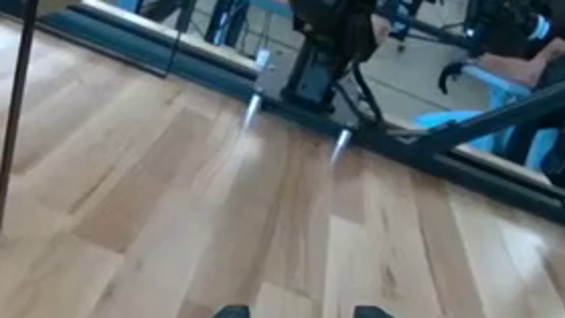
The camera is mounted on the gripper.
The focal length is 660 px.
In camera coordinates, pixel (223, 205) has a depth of 520 mm.
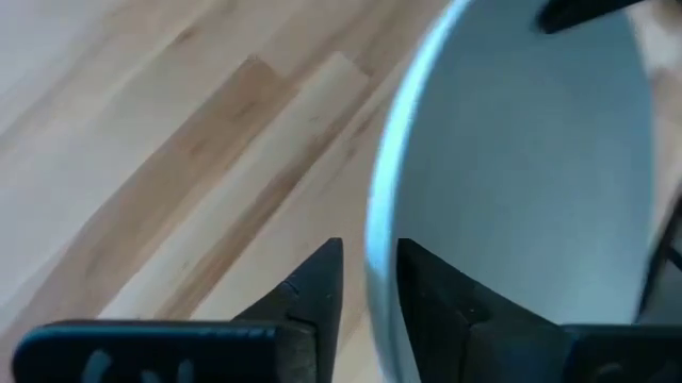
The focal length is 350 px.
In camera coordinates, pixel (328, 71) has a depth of 273 mm.
